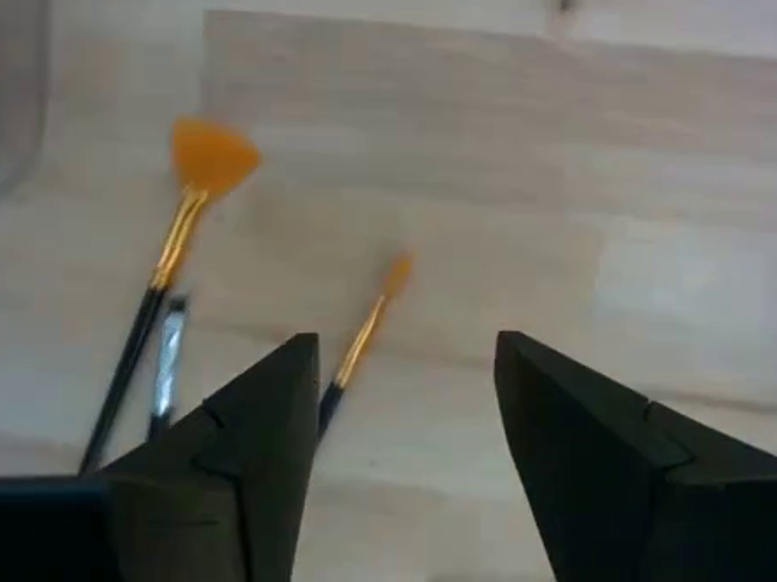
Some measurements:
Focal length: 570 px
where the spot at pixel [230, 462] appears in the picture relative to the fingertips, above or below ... below
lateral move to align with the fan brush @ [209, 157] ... left 54 mm
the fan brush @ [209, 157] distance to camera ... 158 mm
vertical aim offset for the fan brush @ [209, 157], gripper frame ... up 28 mm
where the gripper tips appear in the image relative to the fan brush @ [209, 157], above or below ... below
